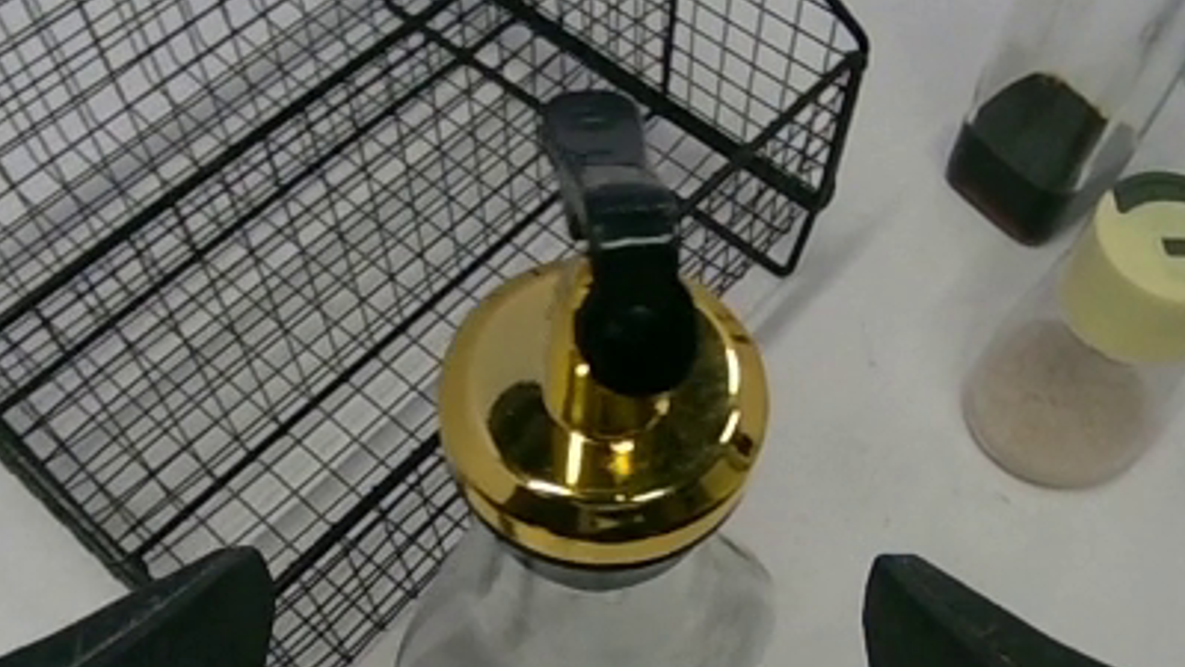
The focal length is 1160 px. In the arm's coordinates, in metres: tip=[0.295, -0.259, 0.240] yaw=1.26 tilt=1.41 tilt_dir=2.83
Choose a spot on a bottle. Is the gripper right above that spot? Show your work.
Bottle: at (599, 635)
Going straight down, the gripper lands at: (567, 576)
Gap right in the image ~ 0.005 m
Gap up in the image ~ -0.005 m
Image right, in the arm's axes = (cos(yaw), sin(yaw)) = (cos(1.26), sin(1.26)) = (0.306, 0.952)
Image up, in the arm's axes = (-sin(yaw), cos(yaw)) = (-0.952, 0.306)
Move = gap right * image right + gap up * image up = 0.005 * (0.306, 0.952) + (-0.005) * (-0.952, 0.306) = (0.006, 0.003) m
New position = tip + move = (0.295, -0.259) + (0.006, 0.003) = (0.301, -0.256) m
Distance to move = sqrt(0.006**2 + 0.003**2) = 0.007 m
Lined up (within 0.02 m)? 0.007 < 0.02, so yes
